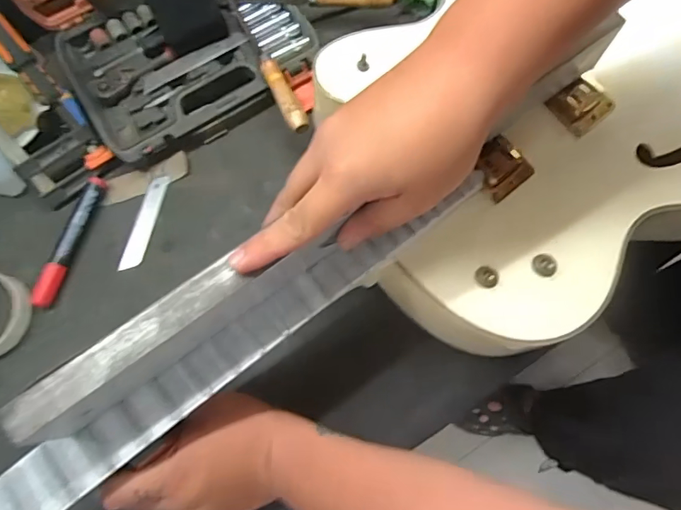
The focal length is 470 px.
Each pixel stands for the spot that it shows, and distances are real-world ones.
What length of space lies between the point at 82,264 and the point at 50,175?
0.095 meters

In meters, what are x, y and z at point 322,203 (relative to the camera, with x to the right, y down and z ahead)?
(-0.010, -0.030, 0.274)

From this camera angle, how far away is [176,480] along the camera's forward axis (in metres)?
0.344

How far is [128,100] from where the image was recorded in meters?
0.501

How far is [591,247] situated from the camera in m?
0.366

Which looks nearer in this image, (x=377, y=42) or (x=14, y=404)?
(x=14, y=404)

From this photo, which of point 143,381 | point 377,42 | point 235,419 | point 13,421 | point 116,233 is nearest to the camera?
point 13,421

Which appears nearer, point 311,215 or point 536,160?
point 311,215

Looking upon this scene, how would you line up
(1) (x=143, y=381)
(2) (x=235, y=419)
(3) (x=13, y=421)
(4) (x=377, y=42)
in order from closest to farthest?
(3) (x=13, y=421)
(1) (x=143, y=381)
(2) (x=235, y=419)
(4) (x=377, y=42)

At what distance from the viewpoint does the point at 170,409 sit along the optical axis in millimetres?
326

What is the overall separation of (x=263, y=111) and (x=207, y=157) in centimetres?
7.8

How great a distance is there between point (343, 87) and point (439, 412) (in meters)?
0.297

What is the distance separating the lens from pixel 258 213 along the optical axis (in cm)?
51.2

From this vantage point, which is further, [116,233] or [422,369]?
[116,233]

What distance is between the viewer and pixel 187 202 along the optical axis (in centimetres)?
49.8

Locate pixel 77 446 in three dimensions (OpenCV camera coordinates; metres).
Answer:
(-0.179, 0.131, 0.320)

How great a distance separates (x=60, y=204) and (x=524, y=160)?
444 millimetres

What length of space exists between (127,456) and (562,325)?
32.0 cm

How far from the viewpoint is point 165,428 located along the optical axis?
0.324 metres

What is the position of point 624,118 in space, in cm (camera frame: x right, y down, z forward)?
(23.8, -11.5, 39.4)

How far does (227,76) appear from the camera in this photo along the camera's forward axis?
19.93 inches

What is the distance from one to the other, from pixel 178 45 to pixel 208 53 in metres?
0.036

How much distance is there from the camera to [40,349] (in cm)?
44.8
